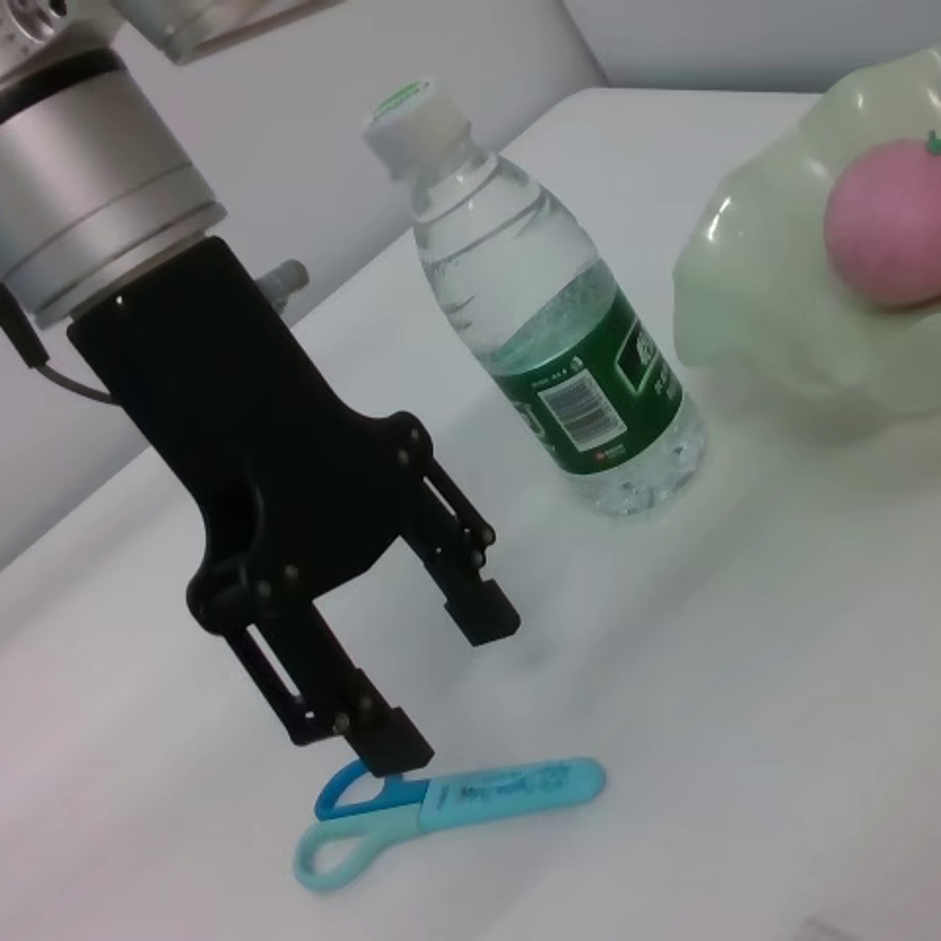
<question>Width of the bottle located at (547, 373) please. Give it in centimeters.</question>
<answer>Around 5.9 centimeters, I'd say.</answer>
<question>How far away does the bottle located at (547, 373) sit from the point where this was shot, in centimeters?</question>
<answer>42.6 centimeters, roughly.</answer>
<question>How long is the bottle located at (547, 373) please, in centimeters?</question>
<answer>It's 18.0 centimeters long.</answer>
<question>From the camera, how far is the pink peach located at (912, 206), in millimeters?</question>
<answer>It's about 438 millimeters away.</answer>
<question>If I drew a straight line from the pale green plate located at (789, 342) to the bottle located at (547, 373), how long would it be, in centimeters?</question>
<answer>It's about 10.8 centimeters.</answer>
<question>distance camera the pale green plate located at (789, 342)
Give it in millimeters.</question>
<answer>475 millimeters from the camera.</answer>
